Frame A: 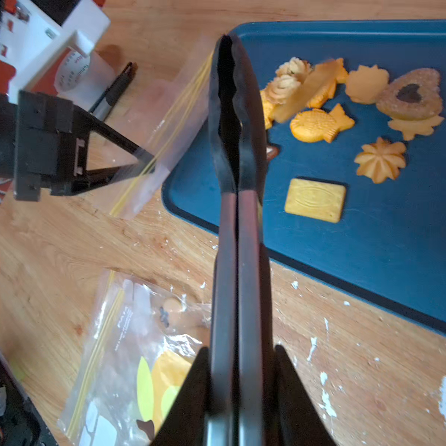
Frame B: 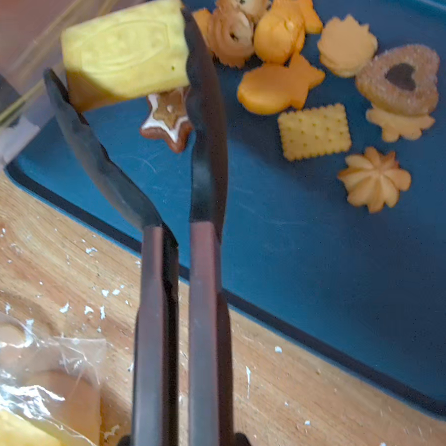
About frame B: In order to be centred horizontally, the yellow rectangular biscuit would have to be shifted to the right.
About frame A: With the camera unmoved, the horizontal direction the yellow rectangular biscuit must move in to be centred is left.
